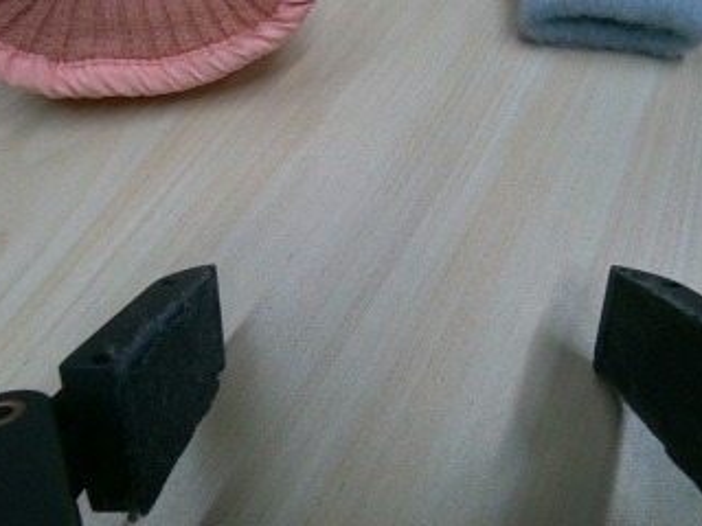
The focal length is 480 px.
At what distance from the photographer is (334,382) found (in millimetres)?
101

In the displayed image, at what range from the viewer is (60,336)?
0.352 ft

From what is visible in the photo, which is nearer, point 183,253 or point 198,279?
point 198,279

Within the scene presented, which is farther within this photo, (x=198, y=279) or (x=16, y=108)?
(x=16, y=108)

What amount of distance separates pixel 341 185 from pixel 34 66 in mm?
84

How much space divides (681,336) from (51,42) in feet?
0.500

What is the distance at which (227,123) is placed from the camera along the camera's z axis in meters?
0.136

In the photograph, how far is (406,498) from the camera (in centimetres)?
9.0

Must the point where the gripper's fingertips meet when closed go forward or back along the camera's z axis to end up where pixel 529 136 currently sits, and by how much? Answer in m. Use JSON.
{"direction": "forward", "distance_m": 0.019}

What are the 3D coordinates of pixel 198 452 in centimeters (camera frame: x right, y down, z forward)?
(-3.0, 3.7, 9.5)

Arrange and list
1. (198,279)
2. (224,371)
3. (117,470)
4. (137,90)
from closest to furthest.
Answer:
(117,470) → (198,279) → (224,371) → (137,90)

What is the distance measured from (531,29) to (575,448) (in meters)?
0.121

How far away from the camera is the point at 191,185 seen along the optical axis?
12.6 centimetres

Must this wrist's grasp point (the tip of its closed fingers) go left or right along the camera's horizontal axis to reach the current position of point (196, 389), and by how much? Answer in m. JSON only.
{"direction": "left", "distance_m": 0.039}

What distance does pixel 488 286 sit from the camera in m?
0.110

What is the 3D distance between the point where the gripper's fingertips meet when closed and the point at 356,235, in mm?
19

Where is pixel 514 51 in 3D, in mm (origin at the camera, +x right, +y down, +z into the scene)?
(52, -67, 149)

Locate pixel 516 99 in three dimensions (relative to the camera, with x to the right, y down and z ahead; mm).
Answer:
(49, -48, 139)

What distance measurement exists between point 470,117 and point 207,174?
0.075 m

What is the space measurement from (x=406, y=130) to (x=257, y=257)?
0.055 meters

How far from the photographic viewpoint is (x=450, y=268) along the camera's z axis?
4.43 inches

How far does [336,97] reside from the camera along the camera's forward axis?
5.52 inches

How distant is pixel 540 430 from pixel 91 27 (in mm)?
143

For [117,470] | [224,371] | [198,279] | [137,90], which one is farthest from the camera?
[137,90]

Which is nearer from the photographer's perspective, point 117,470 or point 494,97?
point 117,470

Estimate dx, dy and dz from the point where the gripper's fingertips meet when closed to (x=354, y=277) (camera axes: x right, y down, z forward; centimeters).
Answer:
(-1.3, -0.4, -0.1)

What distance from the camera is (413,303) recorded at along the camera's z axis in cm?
10.9
